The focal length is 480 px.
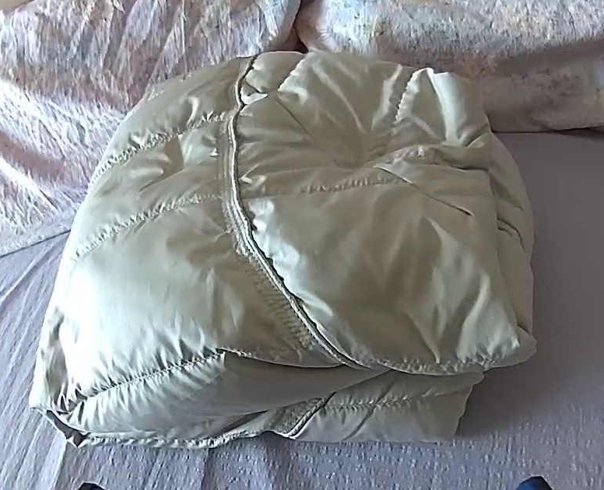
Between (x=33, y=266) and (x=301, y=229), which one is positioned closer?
(x=301, y=229)

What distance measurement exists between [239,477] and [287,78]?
0.254m

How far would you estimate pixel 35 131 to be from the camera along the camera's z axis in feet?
1.573

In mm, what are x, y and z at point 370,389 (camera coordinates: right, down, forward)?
(32, 66, 214)

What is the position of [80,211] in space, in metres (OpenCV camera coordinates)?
(-0.151, -0.029, 0.308)

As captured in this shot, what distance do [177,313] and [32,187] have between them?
1.387 feet

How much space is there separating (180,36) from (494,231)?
1.191ft

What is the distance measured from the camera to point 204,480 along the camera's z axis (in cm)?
23.5

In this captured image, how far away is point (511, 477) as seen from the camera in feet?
0.614

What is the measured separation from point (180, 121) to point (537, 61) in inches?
12.55

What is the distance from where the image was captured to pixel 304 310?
0.635ft

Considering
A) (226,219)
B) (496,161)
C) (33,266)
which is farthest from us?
(33,266)

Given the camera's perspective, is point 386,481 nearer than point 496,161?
Yes

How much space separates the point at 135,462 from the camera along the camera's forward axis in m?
0.253

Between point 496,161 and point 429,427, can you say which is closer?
point 429,427

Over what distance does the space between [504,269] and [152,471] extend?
0.726ft

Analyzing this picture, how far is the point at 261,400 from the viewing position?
20.6cm

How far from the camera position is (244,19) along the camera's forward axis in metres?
0.430

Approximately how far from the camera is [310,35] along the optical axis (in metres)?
0.436

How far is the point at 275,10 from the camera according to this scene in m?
0.423

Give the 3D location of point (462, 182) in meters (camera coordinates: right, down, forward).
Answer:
(0.080, -0.034, 0.234)

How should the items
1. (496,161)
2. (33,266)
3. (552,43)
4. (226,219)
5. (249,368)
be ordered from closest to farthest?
(249,368) < (226,219) < (496,161) < (552,43) < (33,266)

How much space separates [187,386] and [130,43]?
0.380 meters
